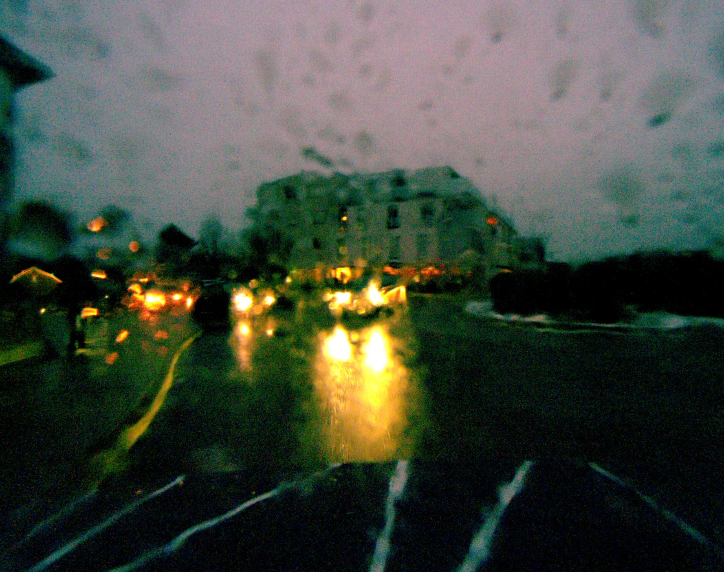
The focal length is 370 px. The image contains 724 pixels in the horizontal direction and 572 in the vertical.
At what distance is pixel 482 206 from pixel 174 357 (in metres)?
36.0

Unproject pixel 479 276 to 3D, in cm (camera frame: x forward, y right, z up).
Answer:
(3718, 1222, 102)

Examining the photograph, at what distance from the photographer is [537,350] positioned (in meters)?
7.15

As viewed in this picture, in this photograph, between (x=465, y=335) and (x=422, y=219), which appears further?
(x=422, y=219)

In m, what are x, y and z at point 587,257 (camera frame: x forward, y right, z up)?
(14.95, 9.74, 1.23)

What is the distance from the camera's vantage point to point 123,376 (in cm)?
646

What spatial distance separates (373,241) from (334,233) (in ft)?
16.2

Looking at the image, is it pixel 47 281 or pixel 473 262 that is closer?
pixel 47 281

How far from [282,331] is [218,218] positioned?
32754mm

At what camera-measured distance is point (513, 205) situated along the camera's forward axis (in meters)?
54.5

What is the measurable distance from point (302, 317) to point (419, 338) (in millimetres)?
7345

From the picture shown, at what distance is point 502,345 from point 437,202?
28865 mm

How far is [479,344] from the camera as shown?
8.24m

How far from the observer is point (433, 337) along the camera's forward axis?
9718 millimetres

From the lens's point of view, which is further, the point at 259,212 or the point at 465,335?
the point at 259,212

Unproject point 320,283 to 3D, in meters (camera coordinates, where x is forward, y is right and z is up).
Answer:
(33.83, -3.55, 0.26)

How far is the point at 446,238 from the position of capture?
3431cm

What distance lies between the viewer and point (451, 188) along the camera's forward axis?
113 feet

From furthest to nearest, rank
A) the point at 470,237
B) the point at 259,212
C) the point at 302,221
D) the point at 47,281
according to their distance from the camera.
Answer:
1. the point at 259,212
2. the point at 302,221
3. the point at 470,237
4. the point at 47,281

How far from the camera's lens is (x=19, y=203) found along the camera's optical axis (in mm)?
11378

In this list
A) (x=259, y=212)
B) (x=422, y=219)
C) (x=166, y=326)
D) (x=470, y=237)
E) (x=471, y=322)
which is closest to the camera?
(x=471, y=322)

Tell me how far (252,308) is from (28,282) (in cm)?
923

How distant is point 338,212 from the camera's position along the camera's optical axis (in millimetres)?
40892
